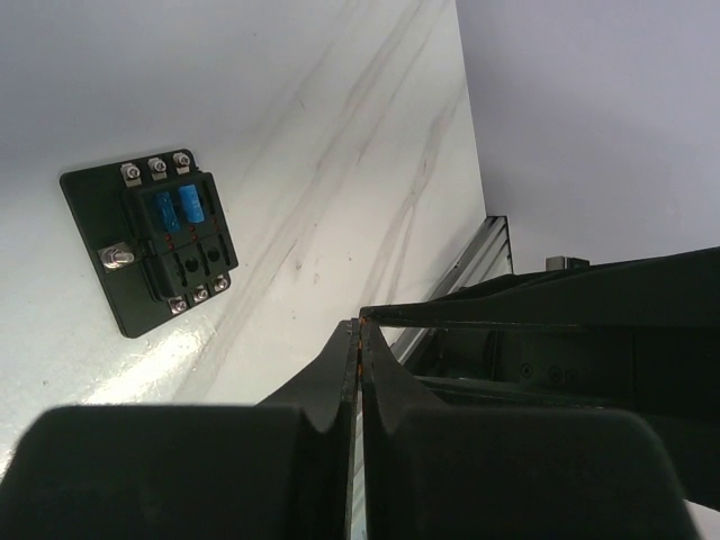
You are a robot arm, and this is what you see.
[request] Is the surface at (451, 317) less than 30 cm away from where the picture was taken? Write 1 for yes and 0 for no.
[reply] 1
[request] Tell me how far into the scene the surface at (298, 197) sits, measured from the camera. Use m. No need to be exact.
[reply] about 0.33 m
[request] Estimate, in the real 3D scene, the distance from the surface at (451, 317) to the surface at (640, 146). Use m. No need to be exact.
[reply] about 0.57 m
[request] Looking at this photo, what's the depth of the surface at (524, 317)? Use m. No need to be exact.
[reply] about 0.14 m
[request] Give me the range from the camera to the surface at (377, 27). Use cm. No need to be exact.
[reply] about 41 cm
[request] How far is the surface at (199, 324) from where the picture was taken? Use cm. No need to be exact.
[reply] about 26 cm
